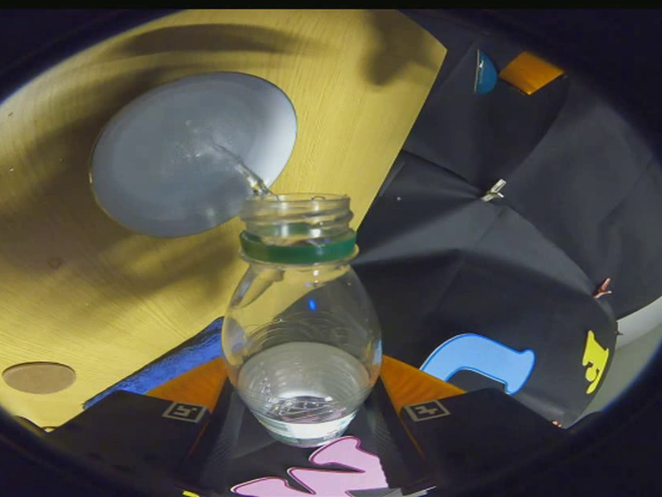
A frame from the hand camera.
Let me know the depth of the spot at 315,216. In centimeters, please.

~7.6 centimeters

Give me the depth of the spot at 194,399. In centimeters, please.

~7.6 centimeters

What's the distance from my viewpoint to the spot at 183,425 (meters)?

~0.054 meters

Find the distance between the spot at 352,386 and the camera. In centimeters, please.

~8.6 centimeters

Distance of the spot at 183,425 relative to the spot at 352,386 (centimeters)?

~6.3 centimeters

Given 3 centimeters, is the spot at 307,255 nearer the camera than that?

no

